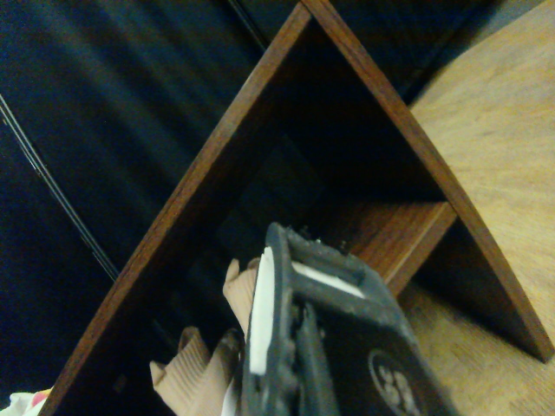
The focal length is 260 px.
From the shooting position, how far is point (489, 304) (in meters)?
0.184
